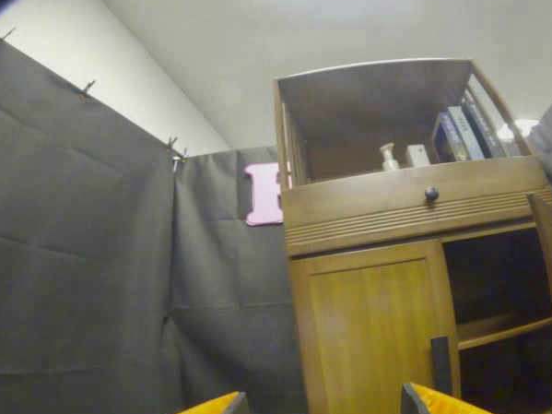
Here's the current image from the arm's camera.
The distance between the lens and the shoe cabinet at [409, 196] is 478 millimetres.
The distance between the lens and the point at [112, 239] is 998 millimetres.
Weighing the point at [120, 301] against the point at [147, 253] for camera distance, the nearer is the point at [120, 301].
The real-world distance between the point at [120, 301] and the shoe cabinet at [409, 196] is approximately 994 millimetres.
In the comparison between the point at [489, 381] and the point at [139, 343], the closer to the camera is the point at [489, 381].
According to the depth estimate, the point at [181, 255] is 1198 millimetres from the camera.
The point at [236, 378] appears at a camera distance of 958 millimetres.
